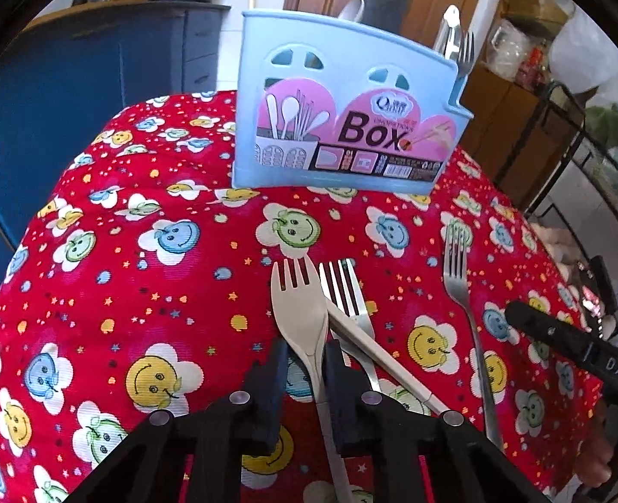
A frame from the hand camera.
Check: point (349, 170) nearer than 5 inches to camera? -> no
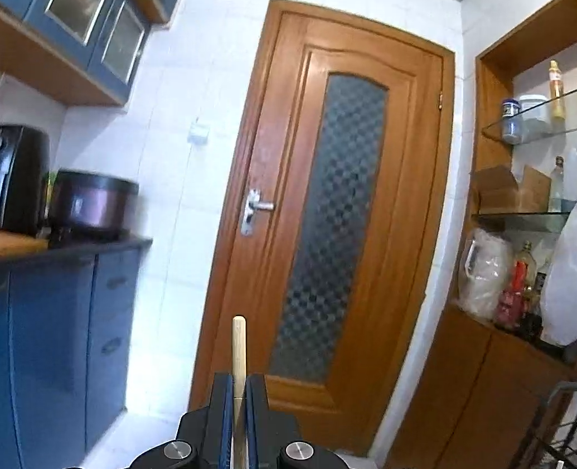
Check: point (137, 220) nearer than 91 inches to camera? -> yes
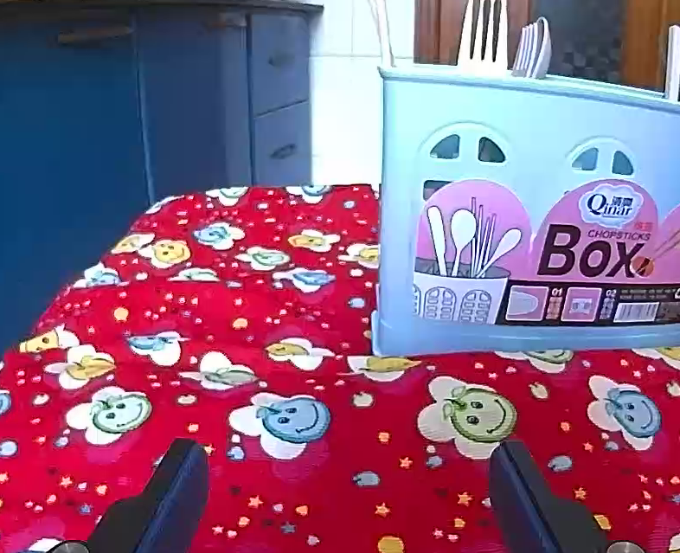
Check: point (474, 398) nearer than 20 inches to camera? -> yes
